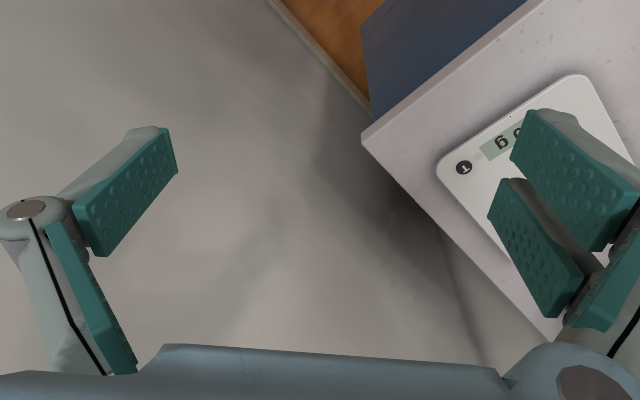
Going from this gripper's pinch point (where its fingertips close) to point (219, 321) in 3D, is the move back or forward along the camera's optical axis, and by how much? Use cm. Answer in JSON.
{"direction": "forward", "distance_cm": 17.7}

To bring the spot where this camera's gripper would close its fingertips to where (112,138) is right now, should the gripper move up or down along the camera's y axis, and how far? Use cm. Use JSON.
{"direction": "up", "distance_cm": 4.2}

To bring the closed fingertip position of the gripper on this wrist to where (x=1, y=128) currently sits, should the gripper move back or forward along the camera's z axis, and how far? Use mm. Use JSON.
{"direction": "forward", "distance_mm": 129}

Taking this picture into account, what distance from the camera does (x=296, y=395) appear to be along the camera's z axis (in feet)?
0.125

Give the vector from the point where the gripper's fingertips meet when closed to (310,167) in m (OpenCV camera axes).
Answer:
(-0.023, -0.042, 0.490)

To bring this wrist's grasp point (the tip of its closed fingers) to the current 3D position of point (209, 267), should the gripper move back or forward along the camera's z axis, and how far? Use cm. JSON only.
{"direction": "forward", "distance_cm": 20.2}

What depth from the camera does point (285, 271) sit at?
411 millimetres

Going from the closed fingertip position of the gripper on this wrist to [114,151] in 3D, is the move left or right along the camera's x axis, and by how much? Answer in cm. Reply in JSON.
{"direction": "left", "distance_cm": 7.0}

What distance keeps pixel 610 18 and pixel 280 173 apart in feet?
1.331

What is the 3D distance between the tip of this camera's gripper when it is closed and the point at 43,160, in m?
0.258

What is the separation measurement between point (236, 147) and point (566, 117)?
42.0 cm

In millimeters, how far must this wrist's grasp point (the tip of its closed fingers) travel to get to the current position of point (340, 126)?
776

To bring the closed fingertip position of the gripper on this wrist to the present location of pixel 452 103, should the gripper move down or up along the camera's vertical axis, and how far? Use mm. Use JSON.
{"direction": "up", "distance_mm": 89}

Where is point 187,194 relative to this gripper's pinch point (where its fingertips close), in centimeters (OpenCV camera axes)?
(-14.2, 1.0, 23.2)

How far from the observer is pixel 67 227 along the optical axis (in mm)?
88

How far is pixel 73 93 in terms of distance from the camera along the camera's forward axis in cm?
32.5

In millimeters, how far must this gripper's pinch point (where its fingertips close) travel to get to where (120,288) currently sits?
215

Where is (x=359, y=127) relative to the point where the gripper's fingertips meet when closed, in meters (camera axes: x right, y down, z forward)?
(0.108, -0.194, 0.889)

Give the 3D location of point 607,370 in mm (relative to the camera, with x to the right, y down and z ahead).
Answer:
(34, 20, 42)

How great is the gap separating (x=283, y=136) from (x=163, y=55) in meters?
0.217
